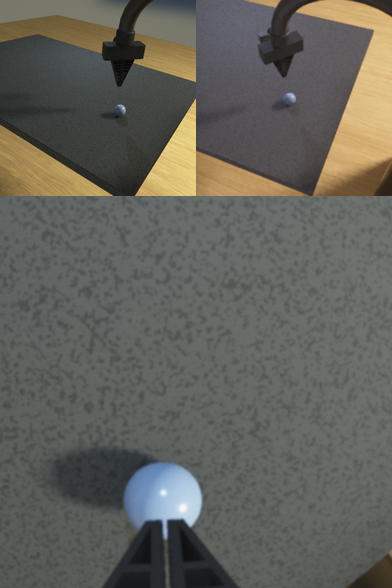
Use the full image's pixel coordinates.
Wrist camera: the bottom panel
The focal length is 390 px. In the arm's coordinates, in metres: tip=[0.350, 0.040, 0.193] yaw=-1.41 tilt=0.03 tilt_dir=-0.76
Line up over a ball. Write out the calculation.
Ball: at (161, 494)
Spot straight below the gripper: (155, 423)
Gap right in the image ~ 0.000 m
Gap up in the image ~ -0.022 m
Image right, in the arm's axes = (cos(yaw), sin(yaw)) = (cos(-1.41), sin(-1.41)) = (0.160, -0.987)
Image up, in the arm's axes = (-sin(yaw), cos(yaw)) = (0.987, 0.160)
Move = gap right * image right + gap up * image up = 0.000 * (0.160, -0.987) + (-0.022) * (0.987, 0.160) = (-0.022, -0.004) m
New position = tip + move = (0.350, 0.040) + (-0.022, -0.004) = (0.328, 0.036) m
Distance to move = sqrt((-0.022)**2 + (-0.004)**2) = 0.022 m
Already lined up (within 0.02 m)? 0.022 >= 0.02, so no
